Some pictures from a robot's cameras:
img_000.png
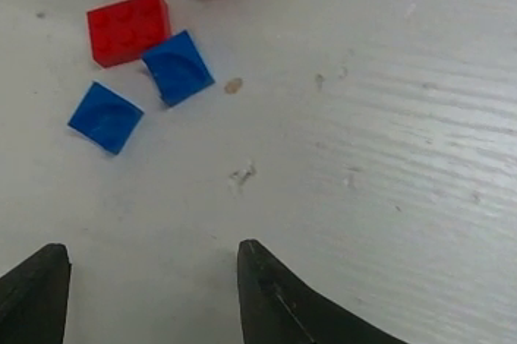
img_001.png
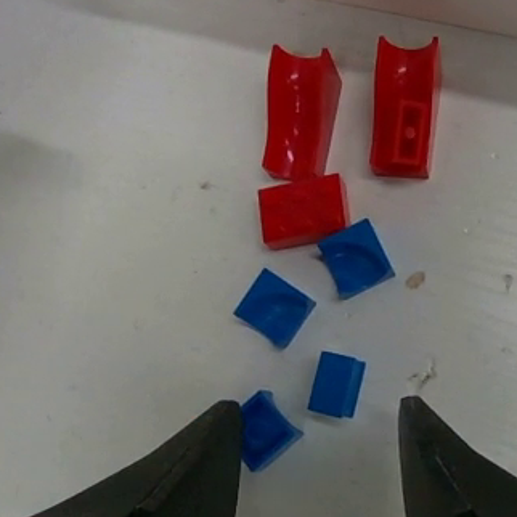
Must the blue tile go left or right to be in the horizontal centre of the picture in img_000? Right
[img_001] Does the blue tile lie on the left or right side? Right
